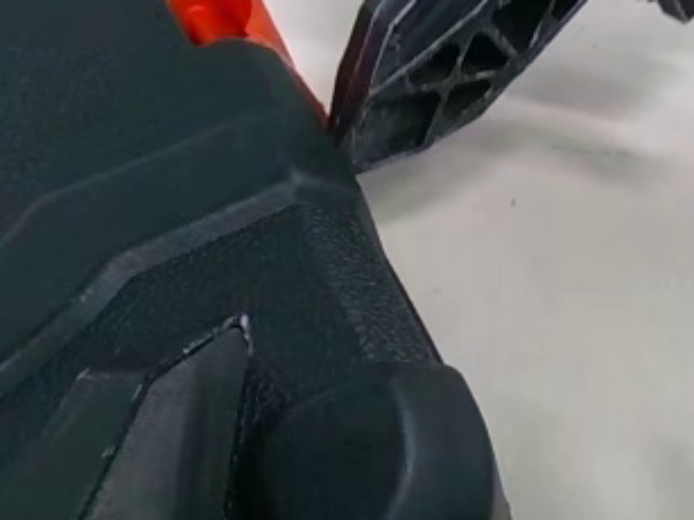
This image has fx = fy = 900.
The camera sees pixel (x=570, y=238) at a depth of 7.3 in.
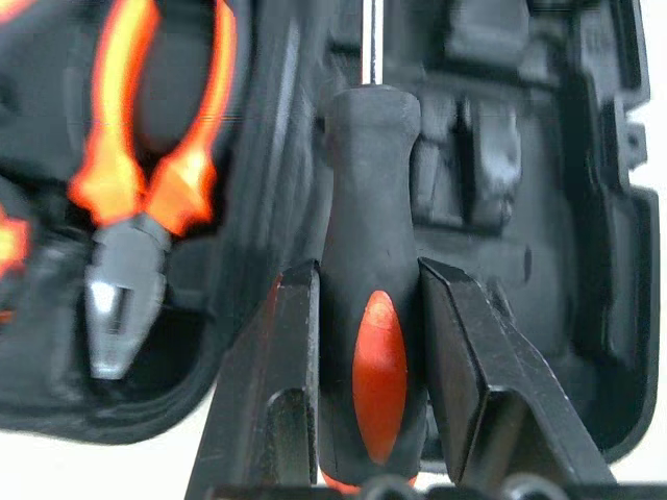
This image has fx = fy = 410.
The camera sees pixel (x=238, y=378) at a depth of 2.4 in.
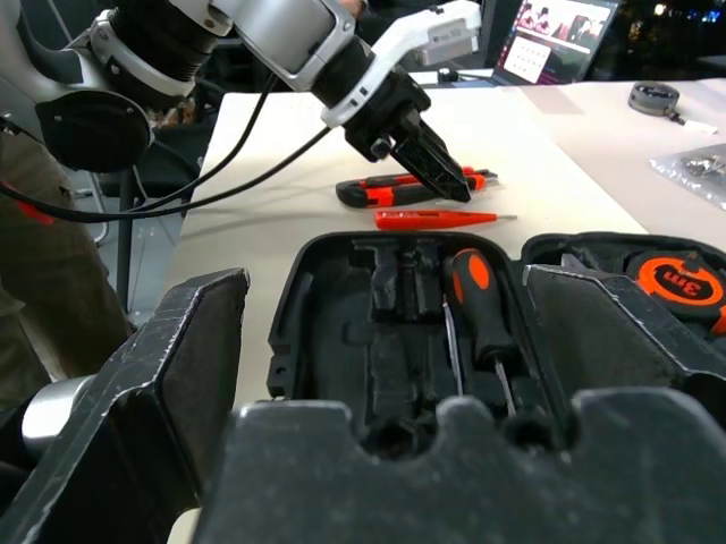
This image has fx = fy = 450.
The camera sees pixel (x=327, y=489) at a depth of 1.7 in.
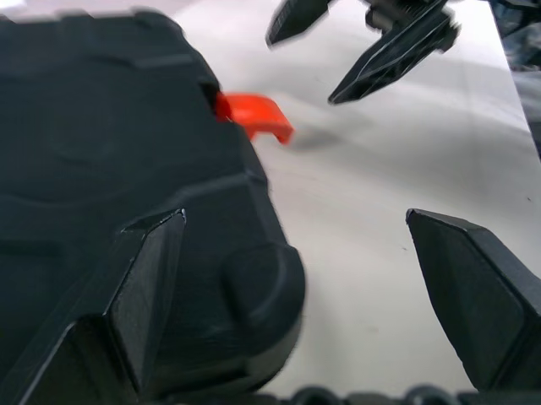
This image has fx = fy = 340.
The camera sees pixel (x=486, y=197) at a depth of 8.6 in.
